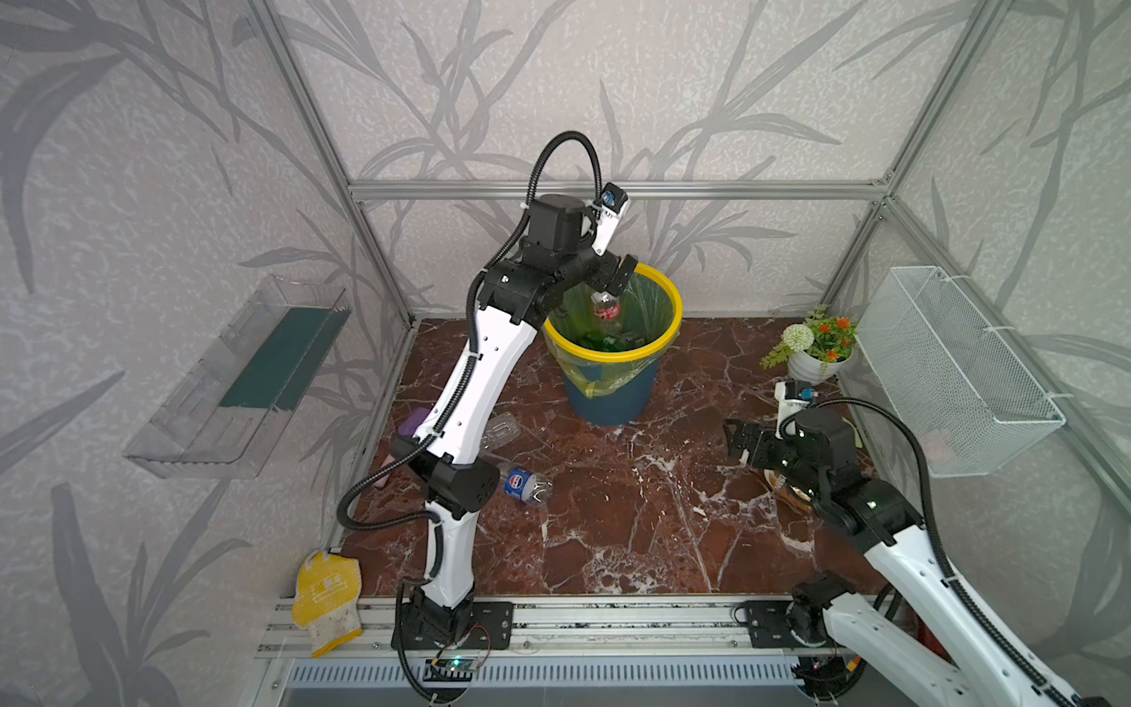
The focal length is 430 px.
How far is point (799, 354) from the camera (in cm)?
101.6
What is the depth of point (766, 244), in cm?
111.9
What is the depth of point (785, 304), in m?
1.275
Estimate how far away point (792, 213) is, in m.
1.051
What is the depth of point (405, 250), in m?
1.109
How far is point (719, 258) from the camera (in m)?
1.148
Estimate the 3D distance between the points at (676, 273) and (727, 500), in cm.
60.0
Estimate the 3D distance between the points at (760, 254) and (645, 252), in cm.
30.5
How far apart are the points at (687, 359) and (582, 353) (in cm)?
46.6
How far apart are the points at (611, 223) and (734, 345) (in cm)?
68.2
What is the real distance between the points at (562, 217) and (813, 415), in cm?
41.9
